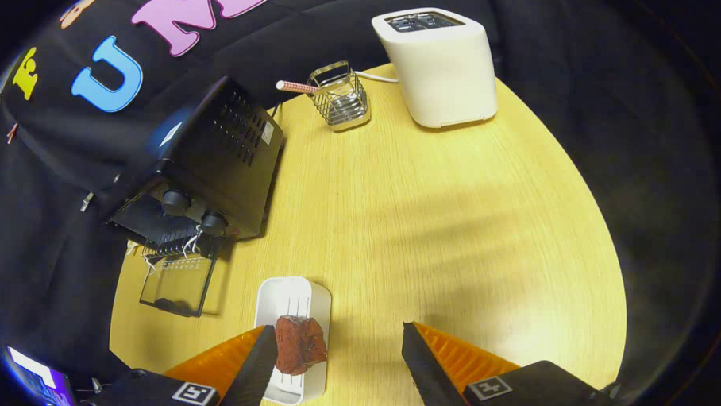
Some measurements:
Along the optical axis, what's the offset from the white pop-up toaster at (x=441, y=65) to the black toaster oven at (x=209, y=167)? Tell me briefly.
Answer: Around 4.6 cm, I think.
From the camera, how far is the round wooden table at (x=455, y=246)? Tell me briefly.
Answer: Roughly 25.1 cm from the viewpoint.
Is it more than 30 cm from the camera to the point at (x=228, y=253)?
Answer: yes
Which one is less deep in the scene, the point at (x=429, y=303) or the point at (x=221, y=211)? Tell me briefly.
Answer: That's the point at (x=429, y=303).
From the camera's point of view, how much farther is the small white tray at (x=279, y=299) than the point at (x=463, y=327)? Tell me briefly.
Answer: The small white tray at (x=279, y=299) is farther by 6.8 cm.
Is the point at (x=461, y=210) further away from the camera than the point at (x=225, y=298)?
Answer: no
